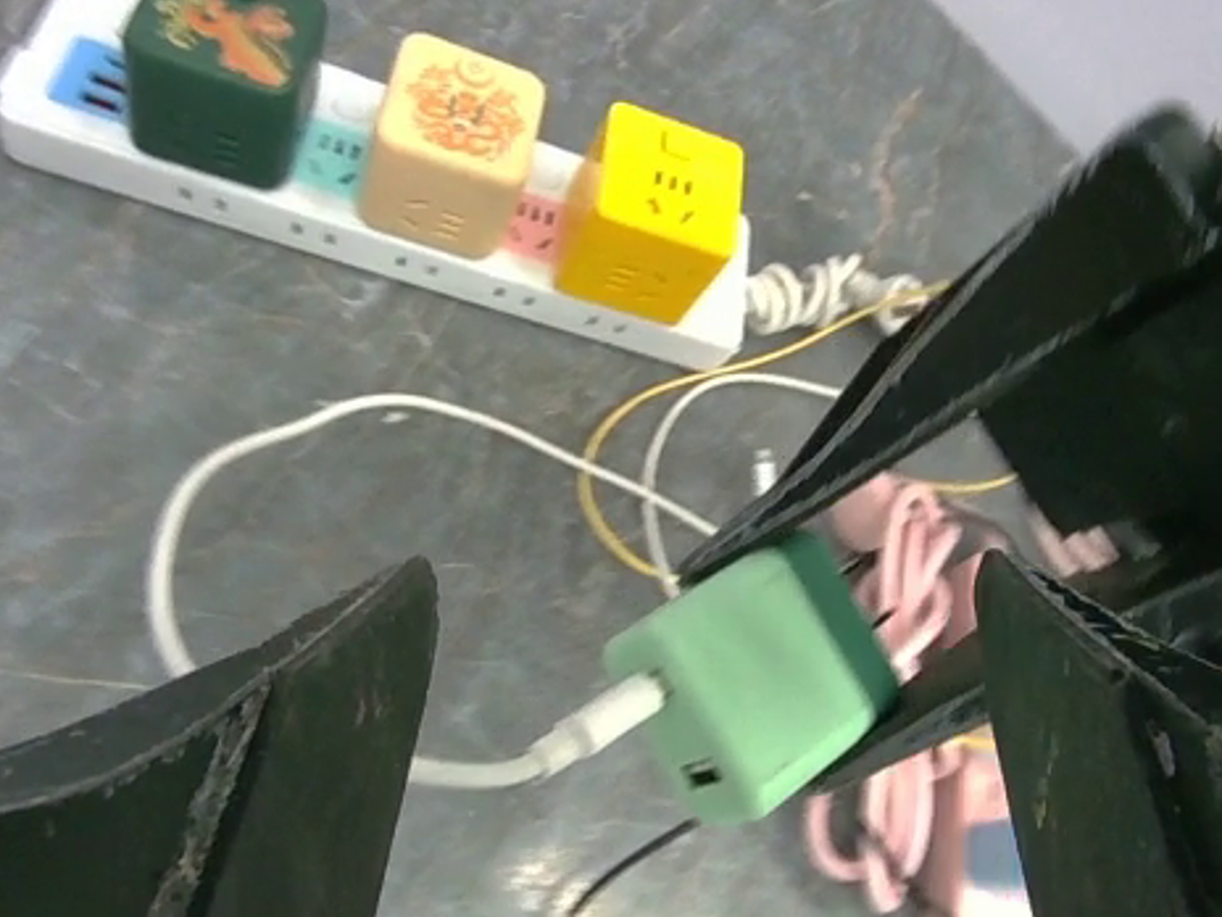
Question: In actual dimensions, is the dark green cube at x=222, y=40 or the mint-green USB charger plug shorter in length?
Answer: The mint-green USB charger plug

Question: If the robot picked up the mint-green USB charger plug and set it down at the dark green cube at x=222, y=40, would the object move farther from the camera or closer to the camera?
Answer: Farther

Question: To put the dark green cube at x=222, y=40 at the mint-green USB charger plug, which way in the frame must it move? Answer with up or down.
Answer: Down

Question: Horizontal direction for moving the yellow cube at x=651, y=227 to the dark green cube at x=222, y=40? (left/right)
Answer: Left

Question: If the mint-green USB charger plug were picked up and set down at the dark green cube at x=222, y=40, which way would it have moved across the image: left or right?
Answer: Left

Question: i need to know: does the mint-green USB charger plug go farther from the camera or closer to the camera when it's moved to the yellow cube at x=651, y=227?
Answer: Farther

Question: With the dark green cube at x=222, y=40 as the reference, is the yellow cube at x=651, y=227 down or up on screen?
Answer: Down

